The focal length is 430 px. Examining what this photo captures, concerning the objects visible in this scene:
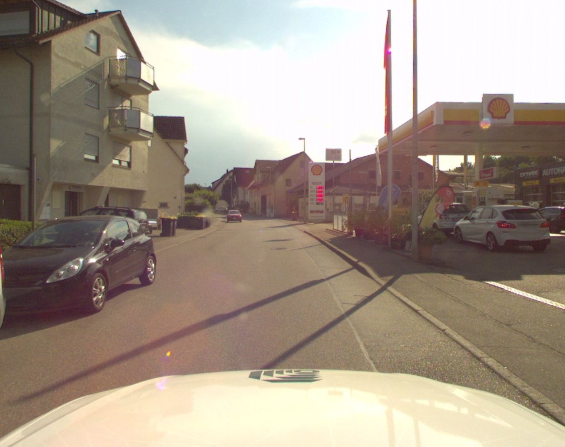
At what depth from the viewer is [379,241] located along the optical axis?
51.7ft

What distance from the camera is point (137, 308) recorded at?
686cm

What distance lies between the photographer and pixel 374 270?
10006 mm

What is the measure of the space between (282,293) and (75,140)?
1714cm

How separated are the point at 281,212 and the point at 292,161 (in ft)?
28.9

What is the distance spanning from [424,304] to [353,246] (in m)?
9.17

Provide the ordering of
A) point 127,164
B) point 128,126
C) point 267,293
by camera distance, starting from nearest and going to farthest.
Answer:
point 267,293 → point 128,126 → point 127,164

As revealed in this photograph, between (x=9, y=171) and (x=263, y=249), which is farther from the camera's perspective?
(x=9, y=171)

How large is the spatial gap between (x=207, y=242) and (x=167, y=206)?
19.4m

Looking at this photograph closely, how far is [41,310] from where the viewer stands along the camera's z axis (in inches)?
236

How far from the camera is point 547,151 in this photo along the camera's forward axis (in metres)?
26.1

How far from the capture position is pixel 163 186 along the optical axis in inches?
1513

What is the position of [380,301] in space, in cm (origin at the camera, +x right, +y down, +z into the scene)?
(159, 124, 710)

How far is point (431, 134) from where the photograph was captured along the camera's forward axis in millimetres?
19856

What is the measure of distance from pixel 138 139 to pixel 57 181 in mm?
6228

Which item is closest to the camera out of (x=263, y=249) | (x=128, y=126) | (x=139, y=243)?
(x=139, y=243)

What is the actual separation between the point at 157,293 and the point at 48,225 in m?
2.27

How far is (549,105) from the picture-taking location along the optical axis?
1681 centimetres

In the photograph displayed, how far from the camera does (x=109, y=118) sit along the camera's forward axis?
2323 centimetres

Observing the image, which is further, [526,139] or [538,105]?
[526,139]

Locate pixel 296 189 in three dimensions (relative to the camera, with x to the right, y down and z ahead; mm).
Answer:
(2164, -5377, 67795)

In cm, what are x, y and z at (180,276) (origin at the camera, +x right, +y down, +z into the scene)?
(-240, 122, 1013)

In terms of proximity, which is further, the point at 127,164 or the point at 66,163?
the point at 127,164
